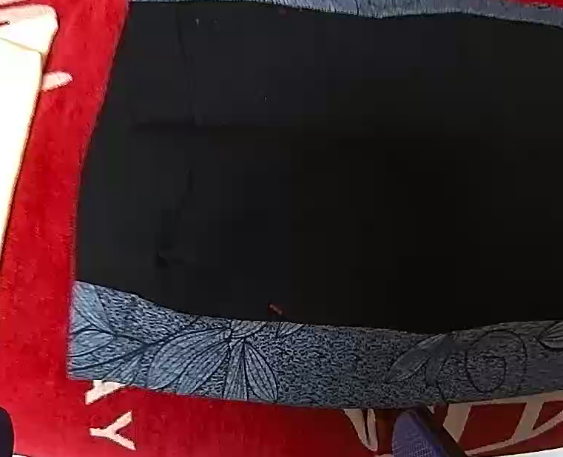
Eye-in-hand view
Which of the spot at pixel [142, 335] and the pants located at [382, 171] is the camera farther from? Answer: pants located at [382, 171]
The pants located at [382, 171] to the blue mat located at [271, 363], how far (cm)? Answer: 15.1
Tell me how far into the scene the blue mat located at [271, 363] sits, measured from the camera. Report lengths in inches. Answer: 10.9
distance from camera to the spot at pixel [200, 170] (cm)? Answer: 30.3
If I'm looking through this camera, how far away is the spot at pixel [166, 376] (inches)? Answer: 10.5
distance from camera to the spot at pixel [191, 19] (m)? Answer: 0.357
